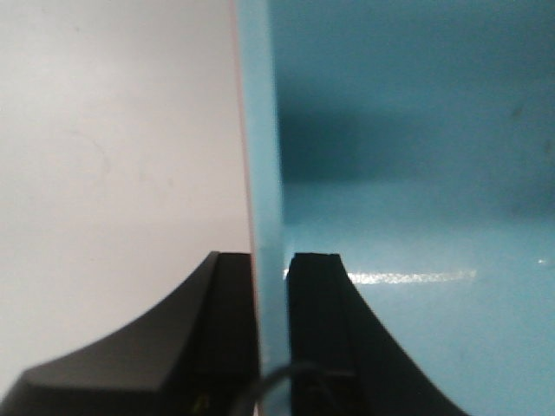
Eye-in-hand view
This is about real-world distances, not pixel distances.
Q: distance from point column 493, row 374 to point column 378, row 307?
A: approximately 5.5 cm
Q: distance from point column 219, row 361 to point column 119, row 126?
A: approximately 23.5 cm
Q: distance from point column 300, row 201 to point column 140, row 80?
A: approximately 15.4 cm
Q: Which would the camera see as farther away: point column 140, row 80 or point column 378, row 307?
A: point column 140, row 80
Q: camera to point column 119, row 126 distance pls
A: approximately 28.0 cm
